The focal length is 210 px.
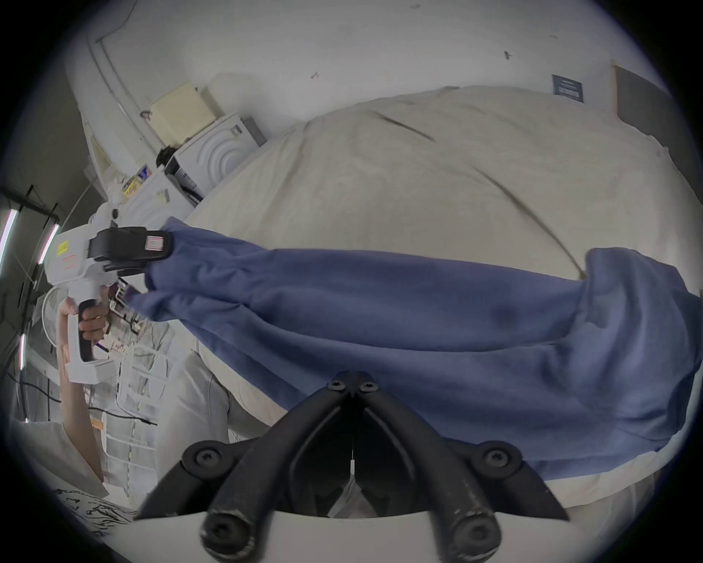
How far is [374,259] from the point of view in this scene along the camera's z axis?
0.182 m

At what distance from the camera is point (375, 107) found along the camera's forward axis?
0.569 m

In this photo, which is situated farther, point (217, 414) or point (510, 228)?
point (217, 414)

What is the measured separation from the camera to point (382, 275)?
171 mm

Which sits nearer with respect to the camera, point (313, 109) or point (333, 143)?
point (333, 143)

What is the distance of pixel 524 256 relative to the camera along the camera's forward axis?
0.457 ft

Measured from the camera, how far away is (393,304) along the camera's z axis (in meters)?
0.154

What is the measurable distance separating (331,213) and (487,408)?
10.50 inches

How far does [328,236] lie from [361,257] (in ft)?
0.242

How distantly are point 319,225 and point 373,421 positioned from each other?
0.779ft

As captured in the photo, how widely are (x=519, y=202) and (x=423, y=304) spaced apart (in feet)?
0.531

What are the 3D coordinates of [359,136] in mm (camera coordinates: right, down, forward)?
(19, -332, 402)

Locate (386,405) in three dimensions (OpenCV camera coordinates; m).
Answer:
(0.013, 0.046, 0.069)

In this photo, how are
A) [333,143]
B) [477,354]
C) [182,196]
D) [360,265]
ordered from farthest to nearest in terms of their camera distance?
[182,196]
[333,143]
[360,265]
[477,354]

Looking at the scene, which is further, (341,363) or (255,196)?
(255,196)

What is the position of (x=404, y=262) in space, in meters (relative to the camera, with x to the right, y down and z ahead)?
(0.044, -0.016, 0.168)

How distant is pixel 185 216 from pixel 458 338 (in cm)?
132.3

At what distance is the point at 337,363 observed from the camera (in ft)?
0.464

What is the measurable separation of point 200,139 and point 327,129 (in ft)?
3.038

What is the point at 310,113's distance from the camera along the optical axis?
3.279 ft

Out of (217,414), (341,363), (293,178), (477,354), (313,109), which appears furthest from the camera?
(313,109)

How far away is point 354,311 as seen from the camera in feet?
0.528

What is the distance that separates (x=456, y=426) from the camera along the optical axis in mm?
100
